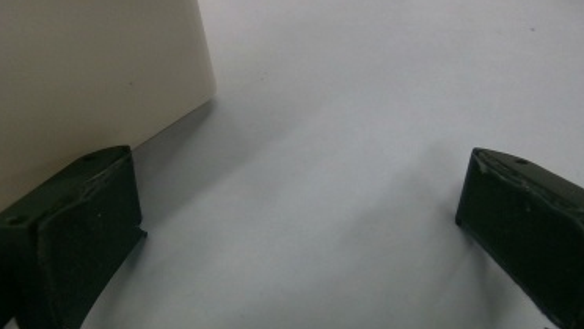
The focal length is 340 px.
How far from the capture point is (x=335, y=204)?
9.9cm

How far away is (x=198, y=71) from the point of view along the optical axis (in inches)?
3.92

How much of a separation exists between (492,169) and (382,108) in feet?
0.149

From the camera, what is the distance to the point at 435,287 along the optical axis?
3.62 inches

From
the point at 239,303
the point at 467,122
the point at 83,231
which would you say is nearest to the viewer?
the point at 83,231

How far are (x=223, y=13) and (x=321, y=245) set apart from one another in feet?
0.302

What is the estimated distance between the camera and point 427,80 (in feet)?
0.396

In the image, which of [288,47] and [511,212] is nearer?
[511,212]

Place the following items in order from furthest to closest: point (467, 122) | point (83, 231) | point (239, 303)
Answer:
point (467, 122), point (239, 303), point (83, 231)

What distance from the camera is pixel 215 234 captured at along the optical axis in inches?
3.68

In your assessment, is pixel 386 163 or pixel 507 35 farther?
pixel 507 35

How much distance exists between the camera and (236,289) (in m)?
0.088

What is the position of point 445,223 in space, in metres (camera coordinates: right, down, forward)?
(0.044, 0.017, 0.100)

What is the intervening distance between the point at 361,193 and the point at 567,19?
0.114m

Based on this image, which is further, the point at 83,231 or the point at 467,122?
the point at 467,122

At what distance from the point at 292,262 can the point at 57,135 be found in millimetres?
65

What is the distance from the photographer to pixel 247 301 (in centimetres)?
8.7

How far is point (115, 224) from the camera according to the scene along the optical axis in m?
0.075

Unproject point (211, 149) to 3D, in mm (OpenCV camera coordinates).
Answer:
(-25, -5, 104)

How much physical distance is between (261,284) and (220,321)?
0.045 ft

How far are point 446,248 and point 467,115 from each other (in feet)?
0.153

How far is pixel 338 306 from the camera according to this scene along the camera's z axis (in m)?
0.088

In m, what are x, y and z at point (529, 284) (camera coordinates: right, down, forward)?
(0.047, 0.024, 0.069)
